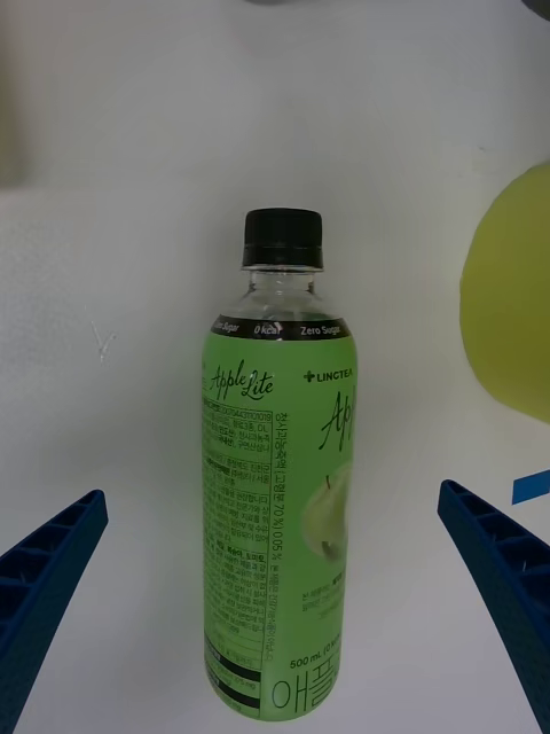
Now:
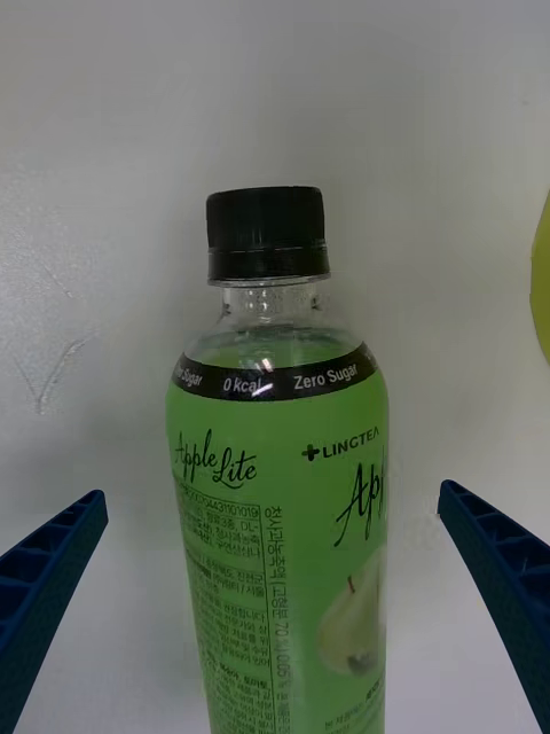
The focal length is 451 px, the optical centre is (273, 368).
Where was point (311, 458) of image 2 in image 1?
[309, 380]
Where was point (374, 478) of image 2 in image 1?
[347, 406]
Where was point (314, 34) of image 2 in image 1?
[317, 118]
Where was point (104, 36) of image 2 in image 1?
[181, 104]
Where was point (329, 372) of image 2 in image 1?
[323, 327]
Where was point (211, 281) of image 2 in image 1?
[244, 267]
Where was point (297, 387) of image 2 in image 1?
[303, 333]
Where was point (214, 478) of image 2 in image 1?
[243, 393]
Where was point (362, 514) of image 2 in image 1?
[338, 430]
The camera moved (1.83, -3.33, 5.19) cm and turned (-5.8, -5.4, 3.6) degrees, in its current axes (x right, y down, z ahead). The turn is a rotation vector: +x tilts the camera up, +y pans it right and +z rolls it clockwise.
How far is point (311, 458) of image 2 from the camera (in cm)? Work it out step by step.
In image 1: (309, 380)
Lens distortion: small
With the camera's turn undone = (309, 380) rotated by (5.8, 5.4, -3.6) degrees = (352, 330)
Shift in y = 330 - 458 = -128 px
Pixels from centre = 330 - 368 = -38 px
Depth = (focal length * move down - pixels from centre * move ahead) / shift = (451 * (-3.33) - (-38) * 5.19) / (-128) = (-1501.83 - (-197.22)) / (-128) = -1304.61 / (-128) = 10.2 cm
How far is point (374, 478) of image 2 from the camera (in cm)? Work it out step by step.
In image 1: (347, 406)
Lens distortion: small
With the camera's turn undone = (347, 406) rotated by (5.8, 5.4, -3.6) degrees = (392, 354)
Shift in y = 354 - 478 = -124 px
Pixels from centre = 354 - 368 = -14 px
Depth = (focal length * move down - pixels from centre * move ahead) / shift = (451 * (-3.33) - (-14) * 5.19) / (-124) = (-1501.83 - (-72.66)) / (-124) = -1429.17 / (-124) = 11.5 cm
